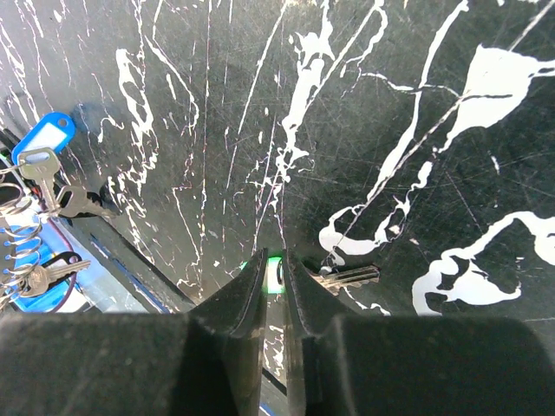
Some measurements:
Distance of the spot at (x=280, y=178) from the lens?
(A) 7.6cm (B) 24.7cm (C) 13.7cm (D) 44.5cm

(C) 13.7cm

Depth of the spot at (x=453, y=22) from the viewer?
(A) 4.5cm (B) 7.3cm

(B) 7.3cm

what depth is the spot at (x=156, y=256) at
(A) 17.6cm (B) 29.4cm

(B) 29.4cm

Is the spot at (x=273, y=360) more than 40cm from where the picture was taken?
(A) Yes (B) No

(B) No

